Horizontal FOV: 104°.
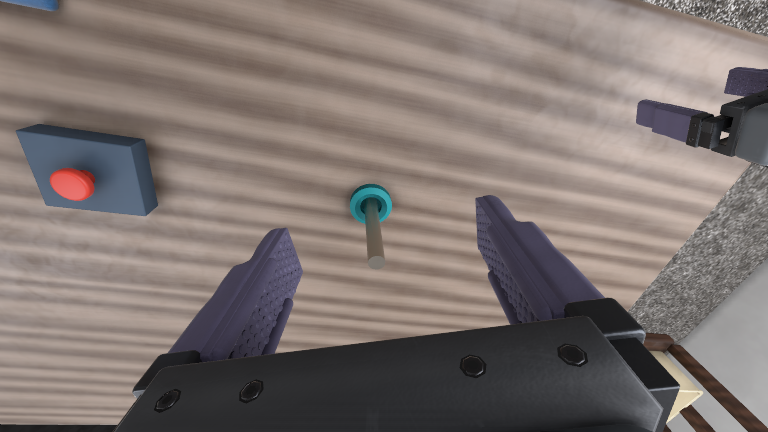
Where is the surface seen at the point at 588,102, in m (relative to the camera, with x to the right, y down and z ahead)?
(0.310, -0.172, 0.460)

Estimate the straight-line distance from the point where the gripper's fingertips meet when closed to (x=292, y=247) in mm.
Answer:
46

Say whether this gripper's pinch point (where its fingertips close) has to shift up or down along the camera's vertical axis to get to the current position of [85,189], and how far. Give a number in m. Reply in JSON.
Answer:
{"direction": "up", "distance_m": 0.045}

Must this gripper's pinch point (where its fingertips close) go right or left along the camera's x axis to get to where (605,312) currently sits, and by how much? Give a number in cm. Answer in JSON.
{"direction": "right", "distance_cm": 5.2}

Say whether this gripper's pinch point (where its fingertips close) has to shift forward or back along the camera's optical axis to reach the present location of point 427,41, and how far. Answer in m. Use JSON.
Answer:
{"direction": "forward", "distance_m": 0.247}

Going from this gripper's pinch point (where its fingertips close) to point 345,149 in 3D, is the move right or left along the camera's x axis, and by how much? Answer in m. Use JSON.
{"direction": "left", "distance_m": 0.059}

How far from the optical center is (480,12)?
38.9cm

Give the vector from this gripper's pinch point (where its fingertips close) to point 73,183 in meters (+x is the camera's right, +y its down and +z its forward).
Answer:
(-0.400, -0.052, 0.238)

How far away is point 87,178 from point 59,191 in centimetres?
3.8

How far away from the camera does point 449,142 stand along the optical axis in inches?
18.66

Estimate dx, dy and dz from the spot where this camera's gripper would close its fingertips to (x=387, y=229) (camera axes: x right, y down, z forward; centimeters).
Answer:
(0.6, 1.4, 39.4)

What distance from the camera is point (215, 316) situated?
0.097 meters

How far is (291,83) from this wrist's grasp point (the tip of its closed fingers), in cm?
34.5

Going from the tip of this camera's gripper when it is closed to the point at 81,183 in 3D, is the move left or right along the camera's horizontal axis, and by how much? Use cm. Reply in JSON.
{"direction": "left", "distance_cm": 39.1}

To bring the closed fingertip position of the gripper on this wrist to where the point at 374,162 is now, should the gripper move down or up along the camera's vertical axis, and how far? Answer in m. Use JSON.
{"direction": "up", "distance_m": 0.095}

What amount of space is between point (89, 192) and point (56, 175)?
0.120 feet

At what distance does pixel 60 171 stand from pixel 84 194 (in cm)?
3.5

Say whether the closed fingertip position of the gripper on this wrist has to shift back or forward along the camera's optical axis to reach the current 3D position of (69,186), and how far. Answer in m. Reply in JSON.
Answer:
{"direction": "forward", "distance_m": 0.240}

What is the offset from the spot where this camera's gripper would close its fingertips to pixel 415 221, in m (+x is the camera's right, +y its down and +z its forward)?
(0.057, -0.001, 0.391)

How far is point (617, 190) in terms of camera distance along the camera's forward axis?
1.794 feet
